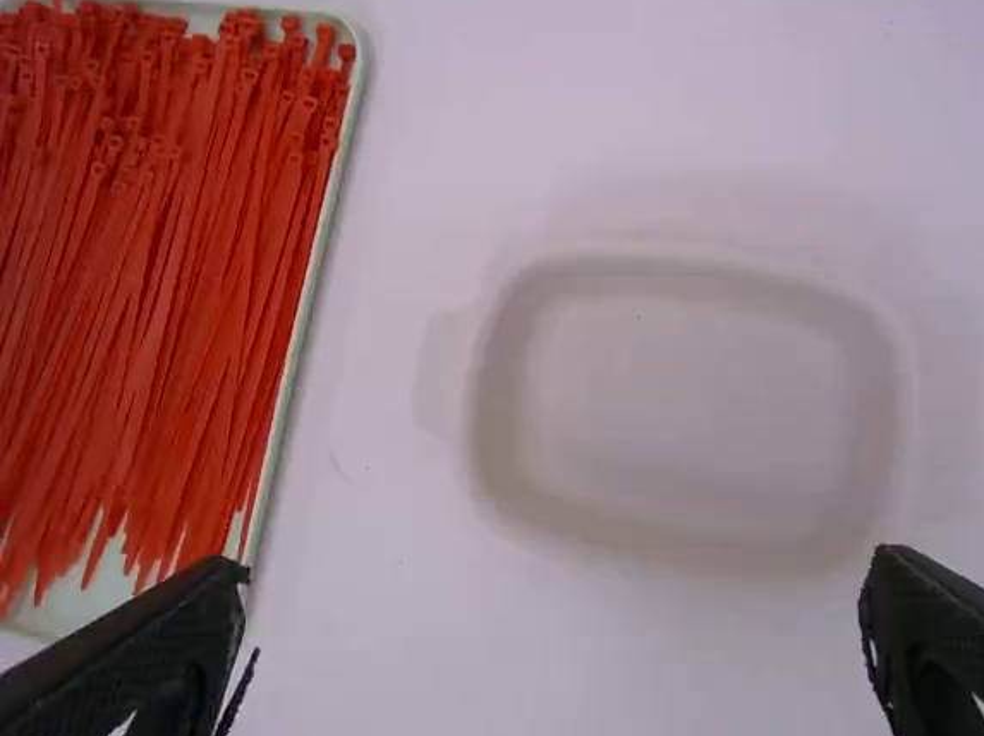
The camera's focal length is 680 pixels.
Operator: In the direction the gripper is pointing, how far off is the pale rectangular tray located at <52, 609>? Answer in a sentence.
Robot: Ignoring sideways offset, the pale rectangular tray located at <52, 609> is ahead of the fingertips along the tool axis by 0.20 m.
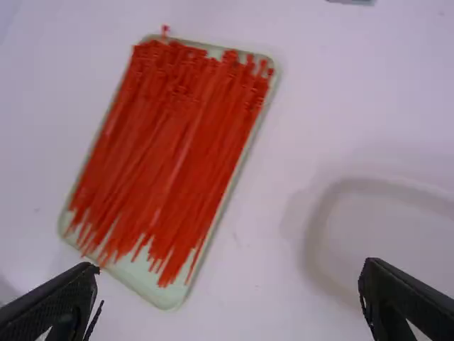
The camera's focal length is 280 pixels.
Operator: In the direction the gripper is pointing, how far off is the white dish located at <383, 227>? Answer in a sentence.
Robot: Ignoring sideways offset, the white dish located at <383, 227> is ahead of the fingertips along the tool axis by 0.18 m.
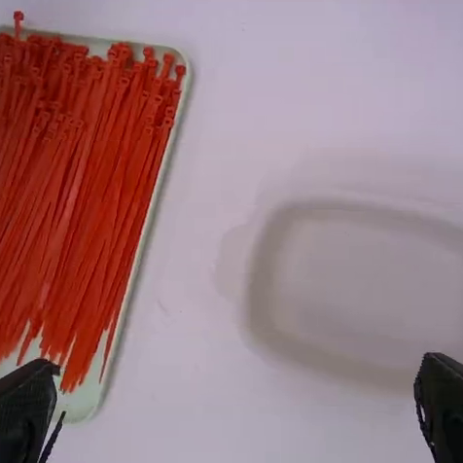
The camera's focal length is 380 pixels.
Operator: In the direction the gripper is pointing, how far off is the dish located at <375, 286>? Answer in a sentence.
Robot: Ignoring sideways offset, the dish located at <375, 286> is ahead of the fingertips along the tool axis by 0.20 m.
